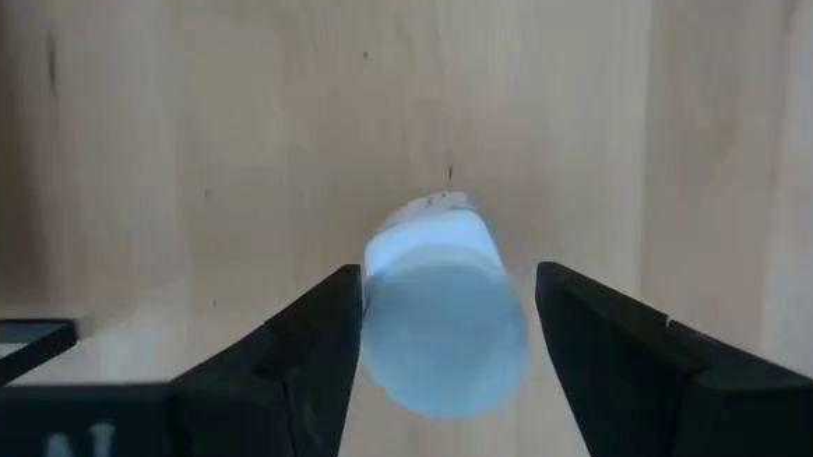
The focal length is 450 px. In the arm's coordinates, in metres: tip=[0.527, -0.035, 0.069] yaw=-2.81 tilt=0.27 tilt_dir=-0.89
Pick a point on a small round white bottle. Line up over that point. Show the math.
Small round white bottle: at (442, 310)
Spot straight below the gripper: (449, 288)
Gap right in the image ≈ -0.001 m
Gap up in the image ≈ -0.004 m
Image right, in the arm's axes = (cos(yaw), sin(yaw)) = (cos(-2.81), sin(-2.81)) = (-0.946, -0.326)
Image up, in the arm's axes = (-sin(yaw), cos(yaw)) = (0.326, -0.946)
Move = gap right * image right + gap up * image up = -0.001 * (-0.946, -0.326) + (-0.004) * (0.326, -0.946) = (0.000, 0.004) m
Goal = tip + move = (0.527, -0.035) + (0.000, 0.004) = (0.527, -0.031) m
Length of the move = sqrt(0.000^2 + 0.004^2) = 0.004 m
Already lined up (within 0.02 m)? 0.004 < 0.02, so yes
